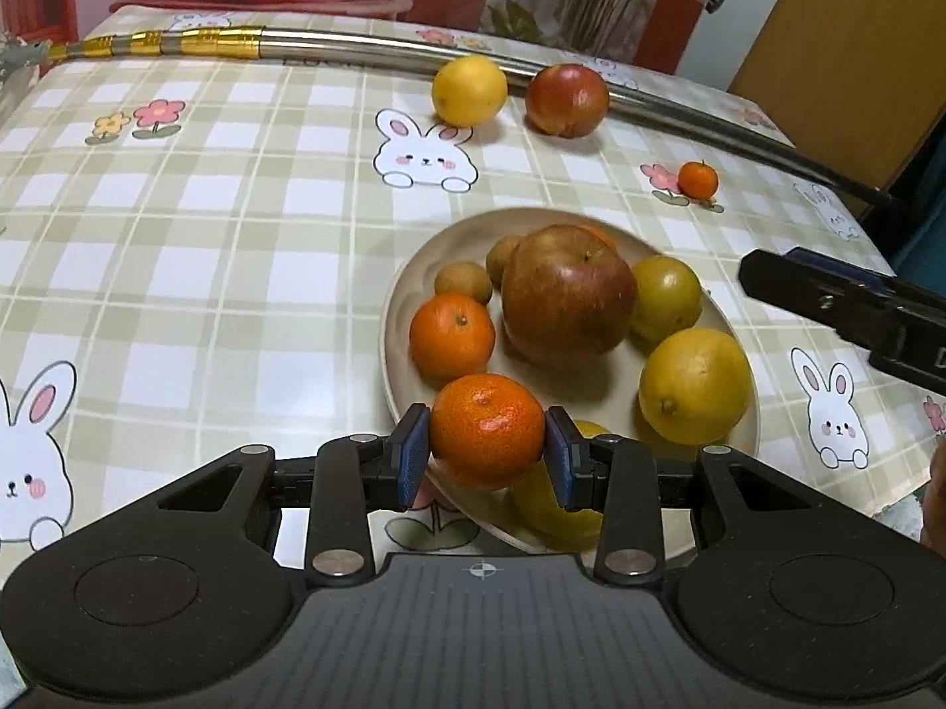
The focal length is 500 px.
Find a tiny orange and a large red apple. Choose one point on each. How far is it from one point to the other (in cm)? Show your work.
Tiny orange: at (451, 330), depth ≈ 20.6 cm
Large red apple: at (568, 291), depth ≈ 20.5 cm
Offset in the image plane ≈ 5.1 cm
Depth offset = 20.6 − 20.5 = 0.1 cm
Straight-line distance = √(offset in the image plane² + depth offset²) = √(5.1² + 0.1²) = 5.1 cm
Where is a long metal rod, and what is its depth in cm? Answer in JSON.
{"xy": [245, 43], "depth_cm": 35.2}
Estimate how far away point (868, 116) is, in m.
0.55
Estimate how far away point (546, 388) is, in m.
0.23
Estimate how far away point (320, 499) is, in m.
0.08
